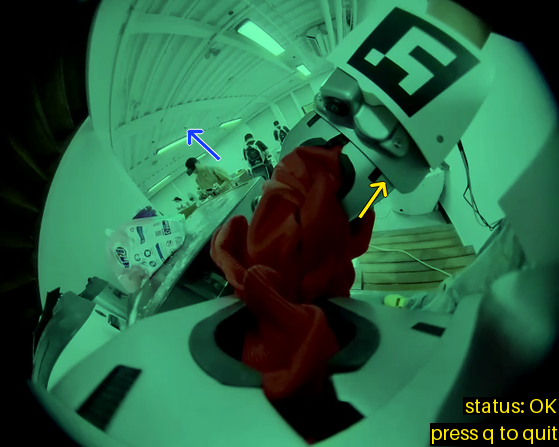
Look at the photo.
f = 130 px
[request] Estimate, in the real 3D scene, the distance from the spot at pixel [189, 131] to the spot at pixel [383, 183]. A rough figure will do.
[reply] 459 cm
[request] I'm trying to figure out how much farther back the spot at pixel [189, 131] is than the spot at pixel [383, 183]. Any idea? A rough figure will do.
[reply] 274 cm
